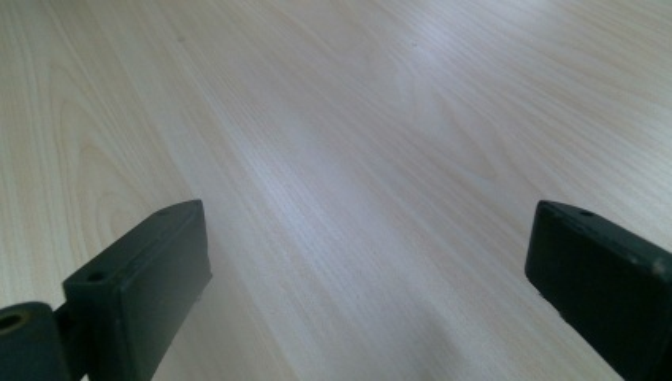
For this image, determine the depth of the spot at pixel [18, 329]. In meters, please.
0.048
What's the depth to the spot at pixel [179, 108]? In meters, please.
0.203
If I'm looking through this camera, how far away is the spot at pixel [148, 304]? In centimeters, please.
6.7
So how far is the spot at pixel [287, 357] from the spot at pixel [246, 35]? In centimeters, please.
20.8
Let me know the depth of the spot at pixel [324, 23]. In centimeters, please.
24.8
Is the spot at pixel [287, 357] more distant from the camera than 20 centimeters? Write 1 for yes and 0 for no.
0
